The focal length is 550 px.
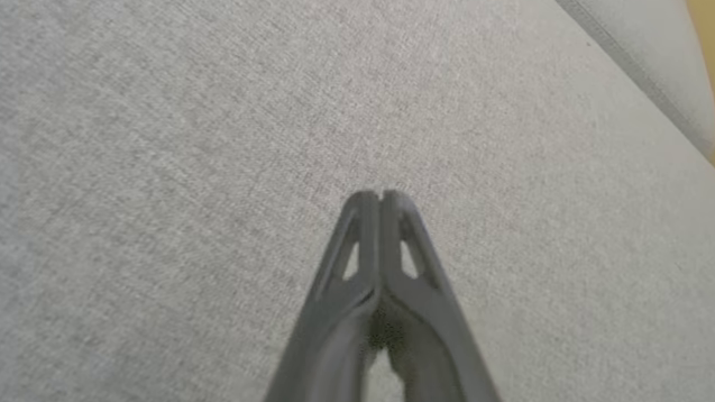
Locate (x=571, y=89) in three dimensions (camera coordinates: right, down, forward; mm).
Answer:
(124, -65, 309)

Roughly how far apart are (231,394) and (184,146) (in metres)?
0.07

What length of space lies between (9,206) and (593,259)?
0.721 feet

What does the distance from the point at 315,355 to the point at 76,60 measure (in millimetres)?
112

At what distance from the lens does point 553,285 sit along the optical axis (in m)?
0.22

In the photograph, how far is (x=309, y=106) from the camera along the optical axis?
0.18 metres

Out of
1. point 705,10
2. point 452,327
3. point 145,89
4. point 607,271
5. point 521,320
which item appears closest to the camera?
point 452,327

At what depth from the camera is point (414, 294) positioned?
0.08 m

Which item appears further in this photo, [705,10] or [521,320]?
[705,10]

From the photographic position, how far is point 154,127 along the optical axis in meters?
0.15

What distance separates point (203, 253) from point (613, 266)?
191 millimetres

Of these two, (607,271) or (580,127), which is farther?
(580,127)

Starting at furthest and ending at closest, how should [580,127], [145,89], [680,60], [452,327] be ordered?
[680,60]
[580,127]
[145,89]
[452,327]

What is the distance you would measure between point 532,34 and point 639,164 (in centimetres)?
10.1

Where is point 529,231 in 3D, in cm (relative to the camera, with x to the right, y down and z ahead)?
(7.0, 1.2, 22.3)

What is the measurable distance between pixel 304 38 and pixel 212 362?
0.11m

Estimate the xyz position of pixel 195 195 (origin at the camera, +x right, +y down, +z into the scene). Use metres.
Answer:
(-0.042, -0.002, 0.146)

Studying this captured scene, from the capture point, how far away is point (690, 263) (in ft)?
0.99

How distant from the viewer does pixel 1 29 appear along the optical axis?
13.2cm

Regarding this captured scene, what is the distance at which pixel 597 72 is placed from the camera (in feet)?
1.17

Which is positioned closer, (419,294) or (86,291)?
(419,294)

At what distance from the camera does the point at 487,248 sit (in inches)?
8.03

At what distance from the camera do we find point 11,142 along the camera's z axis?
0.411 feet
